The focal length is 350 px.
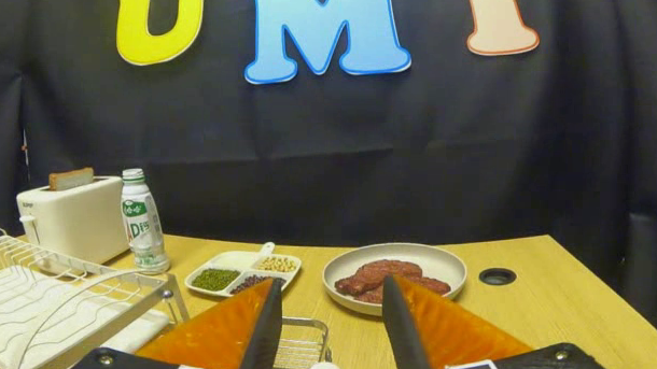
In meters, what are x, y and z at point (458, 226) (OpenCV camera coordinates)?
(0.267, 0.105, 0.696)

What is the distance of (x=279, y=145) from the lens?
28.17 inches

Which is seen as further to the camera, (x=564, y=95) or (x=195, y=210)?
(x=195, y=210)

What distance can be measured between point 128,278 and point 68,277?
0.692ft

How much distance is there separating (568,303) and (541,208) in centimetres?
37.4

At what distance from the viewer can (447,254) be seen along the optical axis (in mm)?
506

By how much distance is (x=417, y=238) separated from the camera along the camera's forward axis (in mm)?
713

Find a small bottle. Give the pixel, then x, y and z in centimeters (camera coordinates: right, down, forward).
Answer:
(142,233), at (-28.9, 9.6, 49.7)

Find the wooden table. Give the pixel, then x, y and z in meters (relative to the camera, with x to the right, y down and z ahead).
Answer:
[587, 339], at (0.270, 0.202, 0.263)

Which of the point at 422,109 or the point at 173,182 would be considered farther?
the point at 173,182

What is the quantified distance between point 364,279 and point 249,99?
1.553ft

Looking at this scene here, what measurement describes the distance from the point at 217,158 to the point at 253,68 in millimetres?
236

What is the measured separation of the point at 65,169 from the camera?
0.787 metres

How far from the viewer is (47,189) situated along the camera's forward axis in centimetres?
47.2

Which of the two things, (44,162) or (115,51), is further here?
(44,162)

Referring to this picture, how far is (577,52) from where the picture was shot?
565 mm

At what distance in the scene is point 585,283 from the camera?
1.245 feet

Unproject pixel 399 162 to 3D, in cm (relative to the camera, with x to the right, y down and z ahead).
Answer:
(14.0, -4.8, 69.1)

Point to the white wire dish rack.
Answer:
(11,294)

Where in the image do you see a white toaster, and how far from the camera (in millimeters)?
(70, 216), 448 millimeters

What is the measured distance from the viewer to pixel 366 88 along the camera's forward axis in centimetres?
67.2
